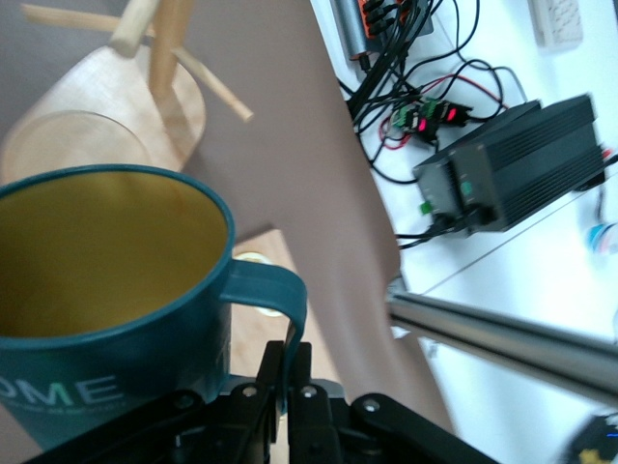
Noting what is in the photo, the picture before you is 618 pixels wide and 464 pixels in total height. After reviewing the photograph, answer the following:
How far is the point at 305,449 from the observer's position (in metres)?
0.086

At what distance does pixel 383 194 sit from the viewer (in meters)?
0.541

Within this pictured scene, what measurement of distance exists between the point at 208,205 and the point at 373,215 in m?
0.397

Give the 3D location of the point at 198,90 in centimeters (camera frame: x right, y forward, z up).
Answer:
(-12.5, 41.2, 16.1)

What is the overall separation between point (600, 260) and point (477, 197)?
0.479m

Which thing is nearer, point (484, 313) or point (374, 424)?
point (374, 424)

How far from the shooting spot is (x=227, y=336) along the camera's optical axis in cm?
13.4

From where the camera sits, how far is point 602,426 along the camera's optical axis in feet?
2.505

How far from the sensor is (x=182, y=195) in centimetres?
14.4

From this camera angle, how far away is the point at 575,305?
29.02 inches

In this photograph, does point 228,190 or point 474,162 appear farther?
point 474,162

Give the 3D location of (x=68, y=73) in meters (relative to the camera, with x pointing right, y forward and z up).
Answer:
(-0.241, 0.366, 0.160)

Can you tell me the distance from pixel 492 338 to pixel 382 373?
198 millimetres

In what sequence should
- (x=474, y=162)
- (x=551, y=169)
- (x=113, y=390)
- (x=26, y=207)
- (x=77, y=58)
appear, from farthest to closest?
(x=551, y=169) → (x=474, y=162) → (x=77, y=58) → (x=26, y=207) → (x=113, y=390)

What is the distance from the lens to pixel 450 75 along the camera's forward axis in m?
0.590

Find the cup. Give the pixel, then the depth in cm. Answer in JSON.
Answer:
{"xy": [106, 290], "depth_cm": 15.9}

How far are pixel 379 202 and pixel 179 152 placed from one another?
0.267 metres

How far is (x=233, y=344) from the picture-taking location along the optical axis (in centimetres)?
42.6
